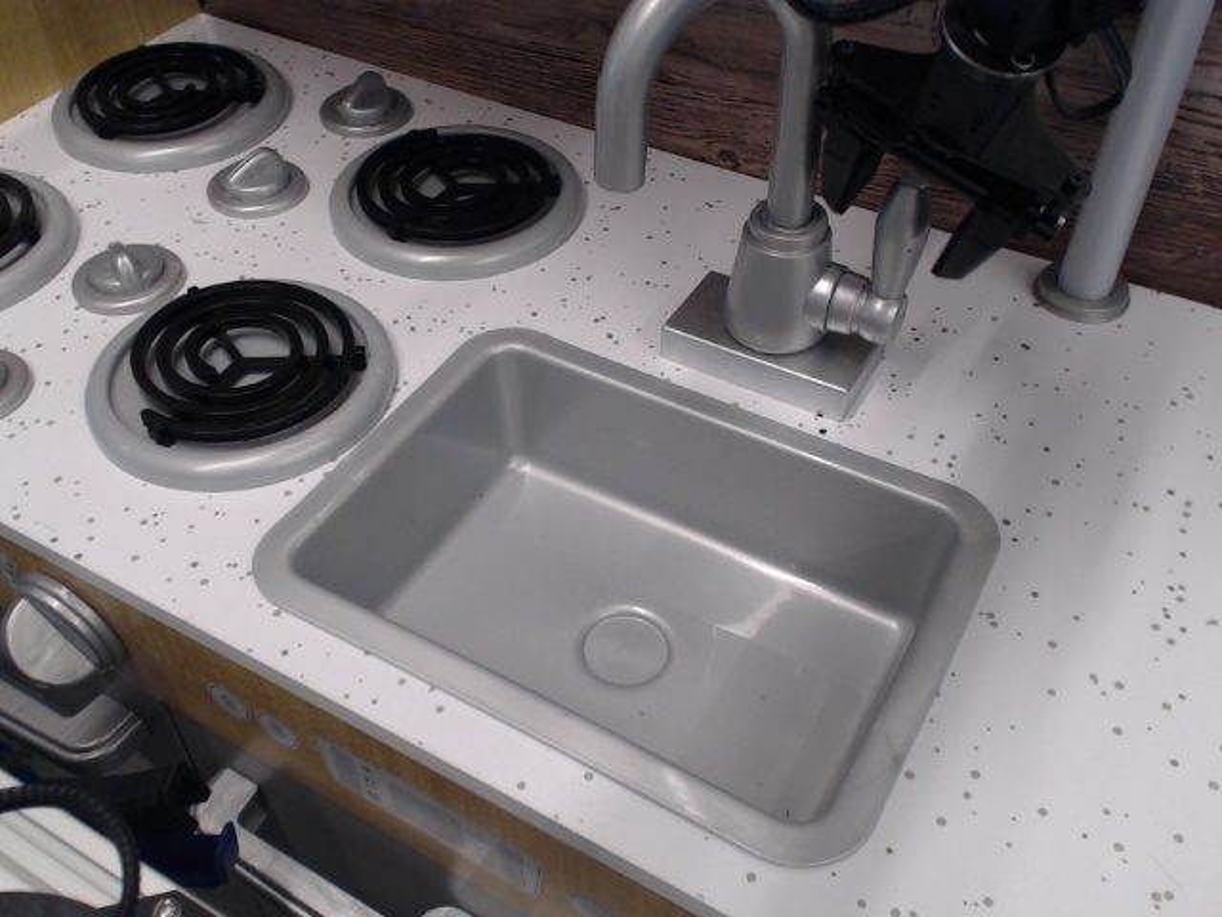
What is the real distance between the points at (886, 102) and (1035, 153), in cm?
5.4
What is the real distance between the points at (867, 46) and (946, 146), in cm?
4.9
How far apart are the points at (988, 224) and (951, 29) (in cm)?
8.0
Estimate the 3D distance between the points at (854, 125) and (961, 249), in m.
0.06
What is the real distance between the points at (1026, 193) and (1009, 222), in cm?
1.1
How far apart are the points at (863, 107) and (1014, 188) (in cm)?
6.1
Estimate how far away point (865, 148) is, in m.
0.43
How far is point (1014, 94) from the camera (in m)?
0.38
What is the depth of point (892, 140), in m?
0.43
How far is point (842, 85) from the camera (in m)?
0.43
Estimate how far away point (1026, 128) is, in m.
0.41
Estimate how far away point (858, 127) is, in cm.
42.2
